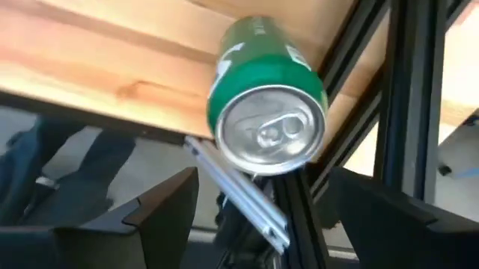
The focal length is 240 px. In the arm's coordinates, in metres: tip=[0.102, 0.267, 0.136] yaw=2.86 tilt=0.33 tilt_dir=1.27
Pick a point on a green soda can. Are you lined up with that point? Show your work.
Green soda can: pixel (266, 105)
Where the gripper would land: (265, 150)
Offset right in the image ≈ -0.002 m
Offset up in the image ≈ 0.023 m
Image right, in the arm's axes = (cos(yaw), sin(yaw)) = (cos(2.86), sin(2.86)) = (-0.961, 0.278)
Image up, in the arm's axes = (-sin(yaw), cos(yaw)) = (-0.278, -0.961)
Move = offset right × image right + offset up × image up = -0.002 × (-0.961, 0.278) + 0.023 × (-0.278, -0.961) = (-0.004, -0.023) m
New position = tip + move = (0.102, 0.267) + (-0.004, -0.023) = (0.098, 0.244) m
Distance to move = √((-0.004)² + (-0.023)²) = 0.023 m
Lined up (within 0.02 m)? 0.023 ≥ 0.02, so no
